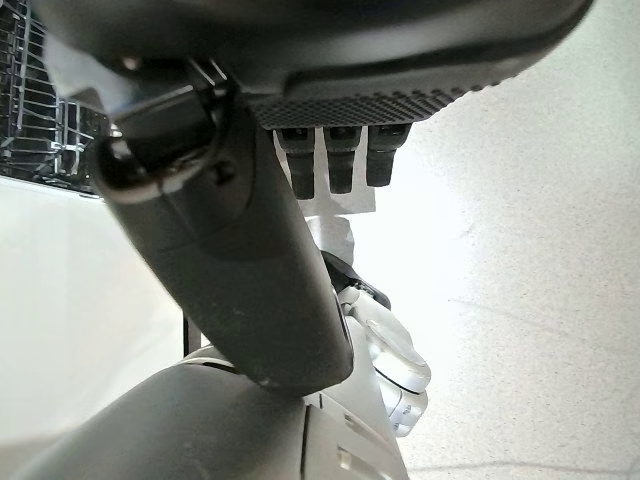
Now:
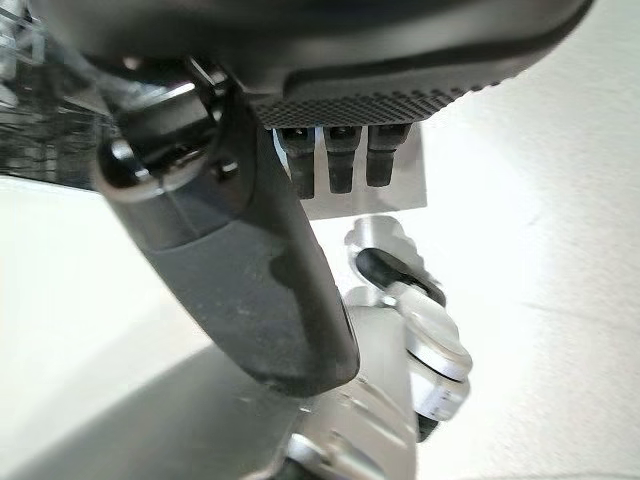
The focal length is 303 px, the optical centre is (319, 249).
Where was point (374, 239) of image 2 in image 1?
[323, 242]
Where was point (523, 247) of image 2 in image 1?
[460, 254]
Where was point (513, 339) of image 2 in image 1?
[450, 342]
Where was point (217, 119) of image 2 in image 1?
on the gripper
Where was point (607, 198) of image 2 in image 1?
[532, 211]
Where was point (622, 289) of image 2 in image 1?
[544, 294]
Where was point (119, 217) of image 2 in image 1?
on the gripper
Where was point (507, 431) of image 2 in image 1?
[444, 432]
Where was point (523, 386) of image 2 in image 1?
[459, 387]
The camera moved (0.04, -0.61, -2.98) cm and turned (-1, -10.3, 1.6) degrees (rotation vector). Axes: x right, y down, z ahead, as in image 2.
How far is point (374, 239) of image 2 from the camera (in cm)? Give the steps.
Match in image 1: (323, 242)
Lens distortion: small
Without the rotation = (323, 242) rotated by (1, 10.3, -1.6) degrees = (378, 236)
Parallax in x = 378 − 374 = 4 px, too small to triangulate
Depth ≈ 60.6 cm
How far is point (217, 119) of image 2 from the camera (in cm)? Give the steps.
Match in image 1: it moves with the camera, so can't triangulate
Depth ≈ 5.1 cm
